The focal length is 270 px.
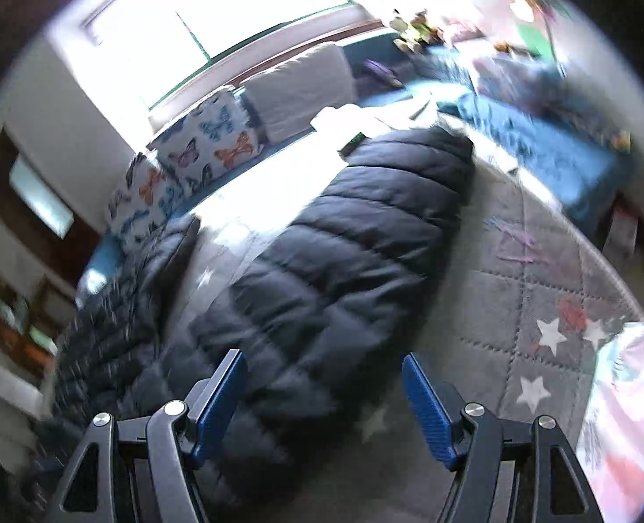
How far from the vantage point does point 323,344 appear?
15.0cm

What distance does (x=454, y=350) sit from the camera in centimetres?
14.4

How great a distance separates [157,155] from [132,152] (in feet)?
1.103

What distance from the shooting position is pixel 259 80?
1.247 m

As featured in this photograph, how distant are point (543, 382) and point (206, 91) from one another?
2551 mm

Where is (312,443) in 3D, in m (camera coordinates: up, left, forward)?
(-0.104, 0.006, 0.130)

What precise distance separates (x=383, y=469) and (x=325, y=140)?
426 millimetres

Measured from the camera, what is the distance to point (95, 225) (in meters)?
1.525

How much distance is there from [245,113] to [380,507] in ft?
5.337

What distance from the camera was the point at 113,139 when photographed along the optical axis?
129.2 centimetres

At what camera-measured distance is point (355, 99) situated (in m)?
1.409

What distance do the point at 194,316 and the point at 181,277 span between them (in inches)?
3.44

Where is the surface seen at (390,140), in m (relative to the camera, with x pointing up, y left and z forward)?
(0.135, -0.075, 0.272)

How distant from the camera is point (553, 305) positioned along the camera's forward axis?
13.1 cm

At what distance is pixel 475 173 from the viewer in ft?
0.752

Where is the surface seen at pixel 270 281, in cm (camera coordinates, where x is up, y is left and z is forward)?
(-1.4, 3.7, 19.0)

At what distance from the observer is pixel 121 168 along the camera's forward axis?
141.9 cm

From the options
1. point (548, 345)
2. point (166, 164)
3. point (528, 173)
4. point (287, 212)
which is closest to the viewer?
point (548, 345)

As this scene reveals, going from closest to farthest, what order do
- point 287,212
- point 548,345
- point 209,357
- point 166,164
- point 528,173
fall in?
point 548,345 → point 209,357 → point 287,212 → point 528,173 → point 166,164

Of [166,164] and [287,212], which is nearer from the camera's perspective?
[287,212]

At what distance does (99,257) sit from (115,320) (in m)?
1.422

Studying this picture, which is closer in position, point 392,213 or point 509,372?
point 509,372

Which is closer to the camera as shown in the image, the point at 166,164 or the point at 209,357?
the point at 209,357
